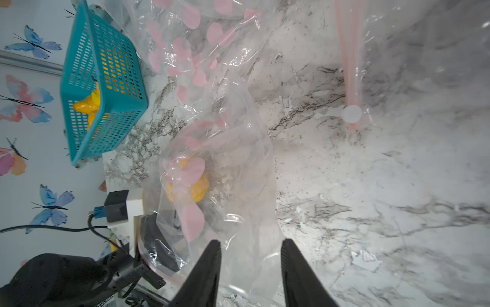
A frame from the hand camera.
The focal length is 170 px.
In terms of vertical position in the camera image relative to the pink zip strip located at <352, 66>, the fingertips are further down.
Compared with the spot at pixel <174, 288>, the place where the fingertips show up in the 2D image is higher.
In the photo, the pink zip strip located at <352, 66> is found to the right of the gripper.
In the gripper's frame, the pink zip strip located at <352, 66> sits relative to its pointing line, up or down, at 8.2 cm up.
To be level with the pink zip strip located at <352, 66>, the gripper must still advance 13.9 cm.
